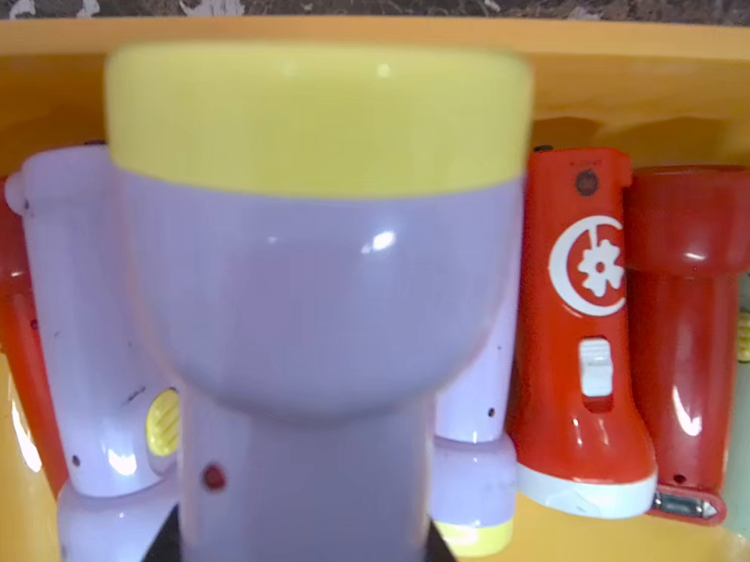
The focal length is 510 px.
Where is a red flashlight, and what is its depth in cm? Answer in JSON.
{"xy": [695, 208], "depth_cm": 16.8}
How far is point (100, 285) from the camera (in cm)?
13.0
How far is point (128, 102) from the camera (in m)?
0.059
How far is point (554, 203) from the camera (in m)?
0.172
